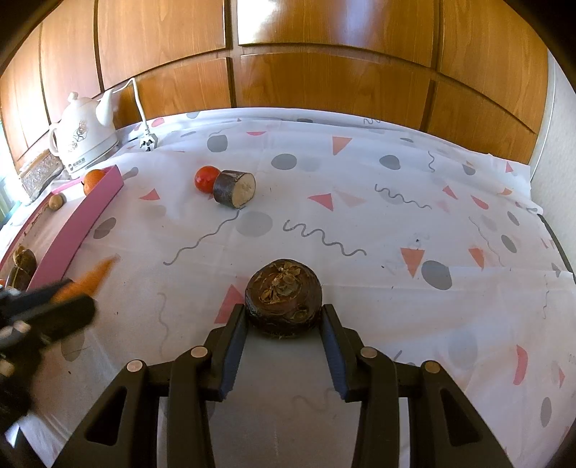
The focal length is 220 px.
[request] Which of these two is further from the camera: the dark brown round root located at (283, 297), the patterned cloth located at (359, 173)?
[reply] The patterned cloth is farther.
